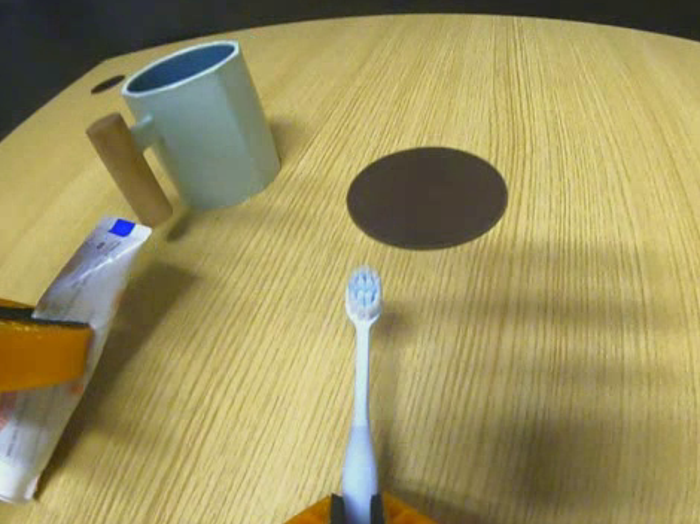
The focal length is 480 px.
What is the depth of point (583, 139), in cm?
29.1
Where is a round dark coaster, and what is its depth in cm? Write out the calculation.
Location: (428, 198)
Edges: (346, 197), (508, 197)
Size in pixels = 508 - 346 = 162 px
Actual size: about 9.7 cm
Depth = focal length * actual size / size in pixels = 480 * 9.7 / 162 = 28.7 cm
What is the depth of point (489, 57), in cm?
39.5
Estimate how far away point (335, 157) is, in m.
0.31
